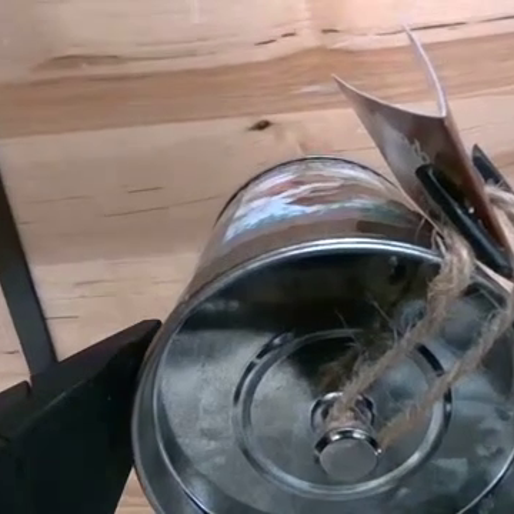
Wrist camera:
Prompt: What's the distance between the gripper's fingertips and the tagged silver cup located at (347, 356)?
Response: roughly 0.026 metres

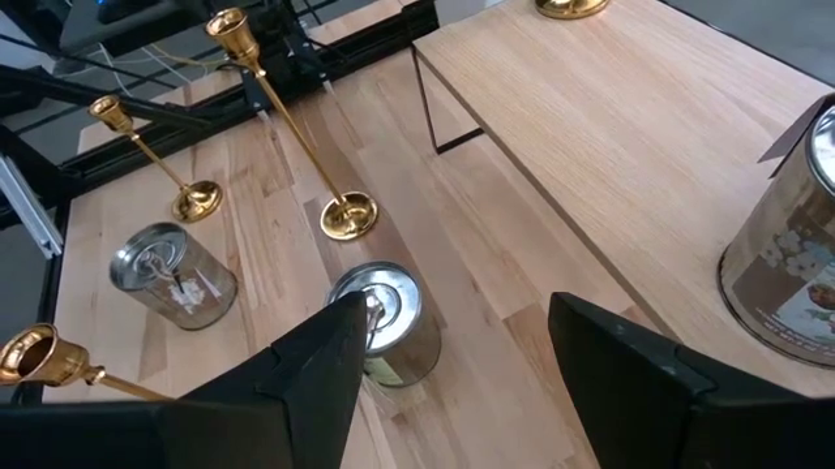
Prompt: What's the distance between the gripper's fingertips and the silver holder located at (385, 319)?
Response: roughly 0.207 metres

